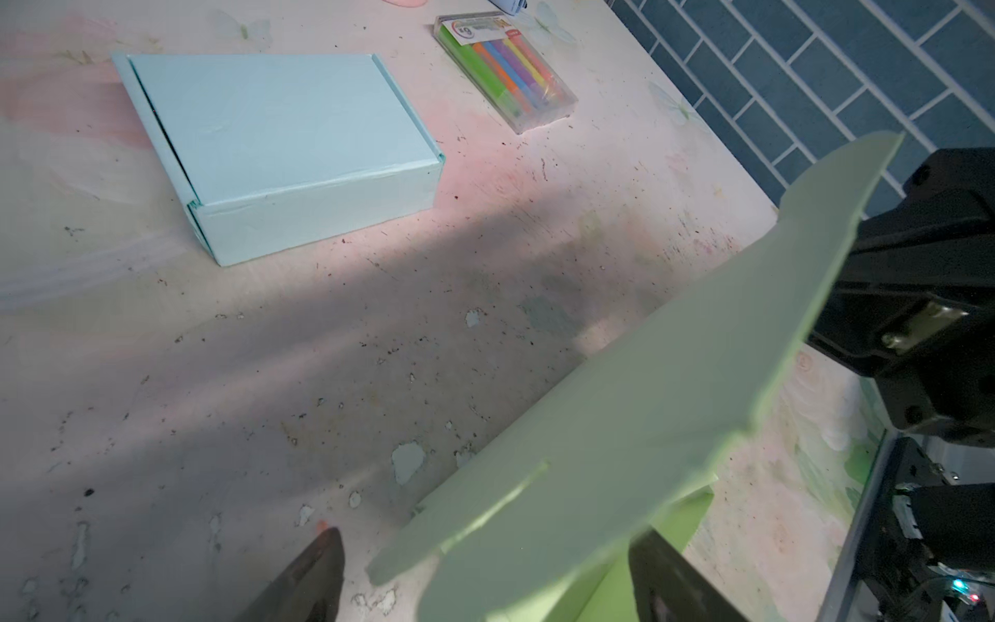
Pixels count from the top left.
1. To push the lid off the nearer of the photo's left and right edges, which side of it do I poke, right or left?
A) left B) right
B
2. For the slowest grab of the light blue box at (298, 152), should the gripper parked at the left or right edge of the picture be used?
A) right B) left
A
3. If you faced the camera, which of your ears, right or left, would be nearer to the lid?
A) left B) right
B
